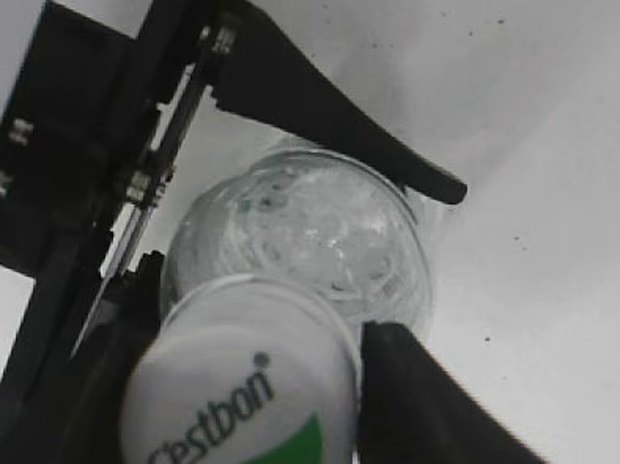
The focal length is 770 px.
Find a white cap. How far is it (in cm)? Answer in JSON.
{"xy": [243, 400], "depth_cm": 8.8}
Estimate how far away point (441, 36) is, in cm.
24.4
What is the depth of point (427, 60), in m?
0.247
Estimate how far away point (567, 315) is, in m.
0.249
